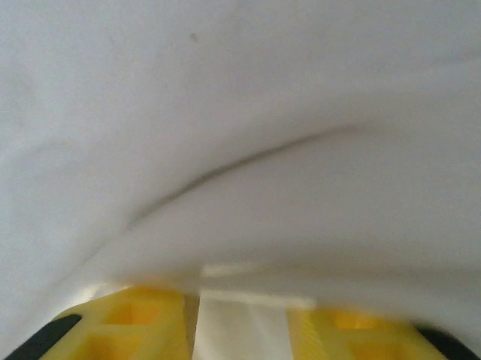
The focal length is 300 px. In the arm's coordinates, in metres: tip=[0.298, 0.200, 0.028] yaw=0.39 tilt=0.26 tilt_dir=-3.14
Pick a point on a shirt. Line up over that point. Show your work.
Shirt: at (240, 112)
Going straight down, the gripper lands at: (244, 282)
Gap right in the picture ~ -0.003 m
Gap up in the picture ~ 0.052 m
Picture right, in the arm's axes = (cos(yaw), sin(yaw)) = (cos(0.39), sin(0.39)) = (0.925, 0.380)
Picture up, in the arm's axes = (-sin(yaw), cos(yaw)) = (-0.380, 0.925)
Move = gap right * picture right + gap up * picture up = -0.003 * (0.925, 0.380) + 0.052 * (-0.380, 0.925) = (-0.023, 0.047) m
New position = tip + move = (0.298, 0.200) + (-0.023, 0.047) = (0.275, 0.247) m
Distance to move = sqrt((-0.023)**2 + 0.047**2) = 0.052 m
Lined up before the move (within 0.02 m)? 0.052 >= 0.02, so no
